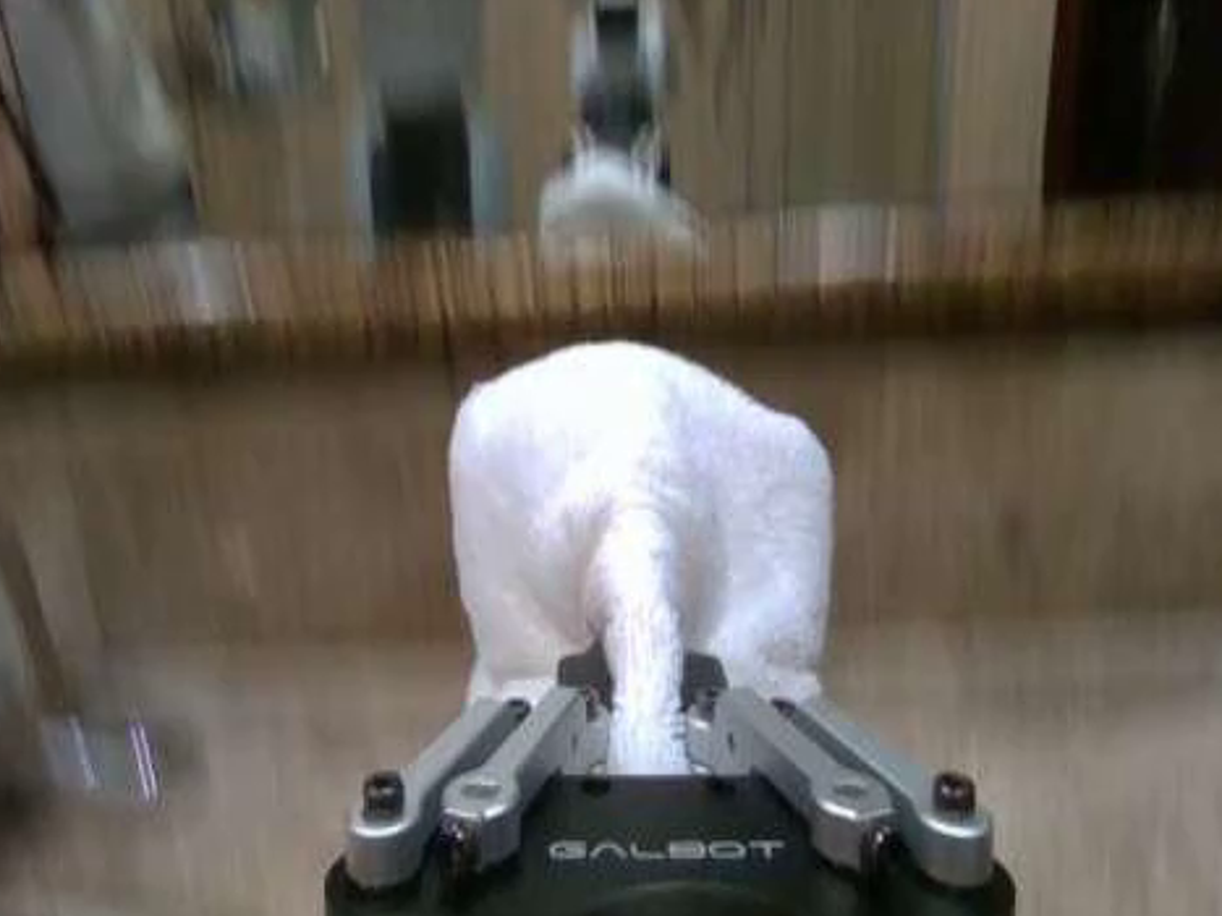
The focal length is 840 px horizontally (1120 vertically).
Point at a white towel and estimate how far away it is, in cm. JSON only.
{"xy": [642, 511], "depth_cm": 19.5}
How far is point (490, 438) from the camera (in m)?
0.218
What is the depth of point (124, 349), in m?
0.412
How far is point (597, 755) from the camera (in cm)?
15.8
